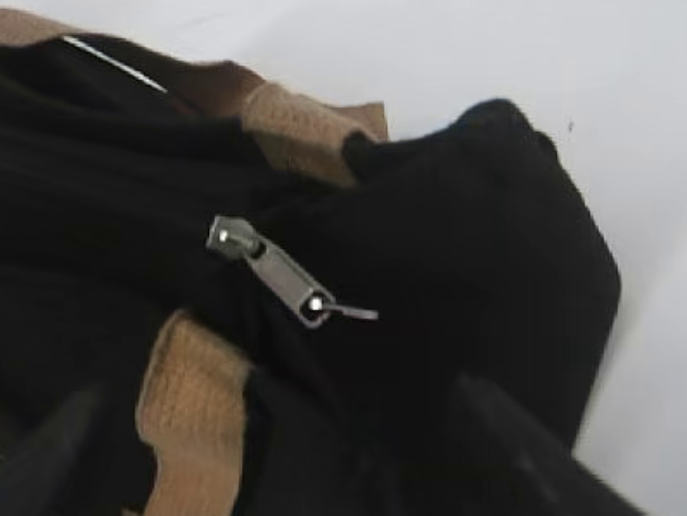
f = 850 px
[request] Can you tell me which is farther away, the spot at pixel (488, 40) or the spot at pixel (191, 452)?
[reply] The spot at pixel (488, 40)
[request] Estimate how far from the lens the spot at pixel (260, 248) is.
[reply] 21 cm
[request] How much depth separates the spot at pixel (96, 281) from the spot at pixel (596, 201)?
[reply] 12 cm
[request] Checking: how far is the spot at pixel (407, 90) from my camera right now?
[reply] 37 cm
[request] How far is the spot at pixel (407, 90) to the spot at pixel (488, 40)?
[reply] 4 cm
